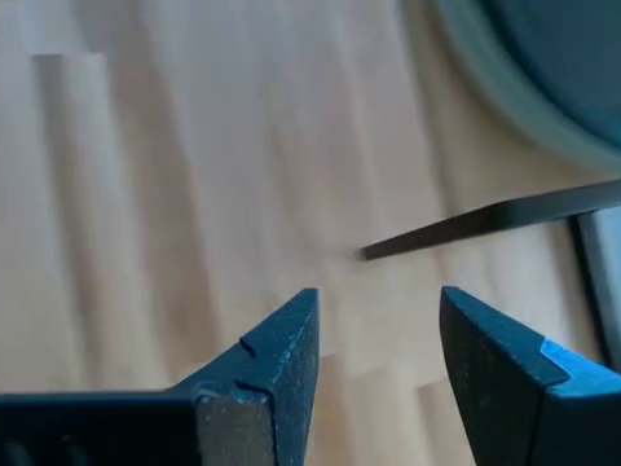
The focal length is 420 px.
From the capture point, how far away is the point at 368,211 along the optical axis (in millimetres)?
338

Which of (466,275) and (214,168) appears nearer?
(214,168)

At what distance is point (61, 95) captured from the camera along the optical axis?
0.987 feet

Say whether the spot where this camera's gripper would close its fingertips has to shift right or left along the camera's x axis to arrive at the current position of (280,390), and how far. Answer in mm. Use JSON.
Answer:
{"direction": "left", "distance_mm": 23}

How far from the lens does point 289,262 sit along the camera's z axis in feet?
1.05

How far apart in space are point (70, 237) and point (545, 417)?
304 mm

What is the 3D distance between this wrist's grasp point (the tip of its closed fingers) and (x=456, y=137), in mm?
118

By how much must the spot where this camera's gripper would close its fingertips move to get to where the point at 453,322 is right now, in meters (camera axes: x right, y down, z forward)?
(0.013, 0.001, -0.016)

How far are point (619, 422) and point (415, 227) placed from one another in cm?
30.6

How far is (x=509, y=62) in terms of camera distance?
0.16 metres

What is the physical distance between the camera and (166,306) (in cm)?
29.9

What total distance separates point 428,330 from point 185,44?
0.961ft

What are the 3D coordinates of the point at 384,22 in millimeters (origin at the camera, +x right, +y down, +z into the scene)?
(65, -184, 362)

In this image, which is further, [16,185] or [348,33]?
[348,33]

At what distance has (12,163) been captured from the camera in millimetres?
290

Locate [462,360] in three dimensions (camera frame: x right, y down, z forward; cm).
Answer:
(3.3, 2.7, 8.7)

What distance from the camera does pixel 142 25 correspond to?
1.043ft

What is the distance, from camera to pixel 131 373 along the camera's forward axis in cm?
28.9

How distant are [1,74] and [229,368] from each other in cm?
32.5

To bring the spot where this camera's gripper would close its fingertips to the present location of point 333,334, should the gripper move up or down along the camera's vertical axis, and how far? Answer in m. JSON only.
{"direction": "down", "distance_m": 0.059}

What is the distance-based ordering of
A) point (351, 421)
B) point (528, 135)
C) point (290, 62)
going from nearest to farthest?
point (528, 135) < point (351, 421) < point (290, 62)

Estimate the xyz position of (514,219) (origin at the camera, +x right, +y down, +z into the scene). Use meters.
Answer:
(0.079, -0.005, 0.157)

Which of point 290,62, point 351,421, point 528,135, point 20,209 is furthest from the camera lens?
point 290,62

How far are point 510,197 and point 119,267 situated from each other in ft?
0.82

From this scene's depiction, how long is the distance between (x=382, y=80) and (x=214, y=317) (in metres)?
0.24

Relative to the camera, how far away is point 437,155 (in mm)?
196

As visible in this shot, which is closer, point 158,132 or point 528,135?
point 528,135
